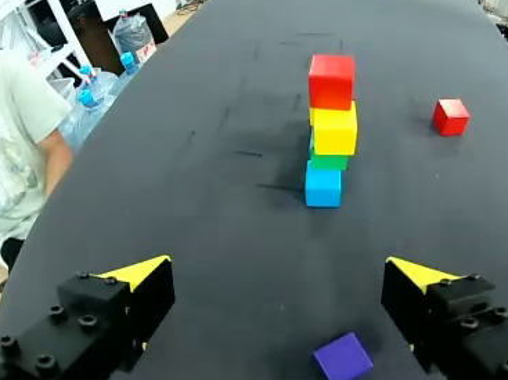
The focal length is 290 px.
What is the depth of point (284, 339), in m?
0.190
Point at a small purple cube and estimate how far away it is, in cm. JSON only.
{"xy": [343, 359], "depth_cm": 15.4}
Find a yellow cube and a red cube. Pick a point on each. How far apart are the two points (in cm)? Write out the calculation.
Yellow cube: at (335, 127), depth ≈ 20.2 cm
Red cube: at (332, 72), depth ≈ 19.3 cm
Offset across the image ≈ 3.8 cm
Depth offset = 20.2 - 19.3 = 0.9 cm
Straight-line distance = sqrt(offset across the image^2 + depth offset^2) = sqrt(3.8^2 + 0.9^2) = 3.9 cm
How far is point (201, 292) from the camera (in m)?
0.222
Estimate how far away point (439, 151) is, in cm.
28.0
